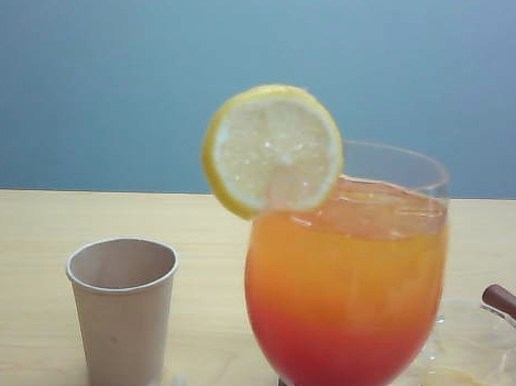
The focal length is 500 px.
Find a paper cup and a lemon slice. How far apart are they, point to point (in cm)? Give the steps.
Paper cup: at (122, 315), depth ≈ 31.3 cm
Lemon slice: at (272, 151), depth ≈ 18.2 cm
Gap in the image plane ≈ 11.5 cm
Depth gap = 31.3 − 18.2 = 13.1 cm
Total distance = √(gap in the image plane² + depth gap²) = √(11.5² + 13.1²) = 17.4 cm
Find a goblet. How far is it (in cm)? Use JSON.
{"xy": [347, 294], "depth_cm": 17.0}
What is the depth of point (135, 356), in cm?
33.6
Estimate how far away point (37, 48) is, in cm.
65.4
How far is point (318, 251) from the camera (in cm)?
17.3
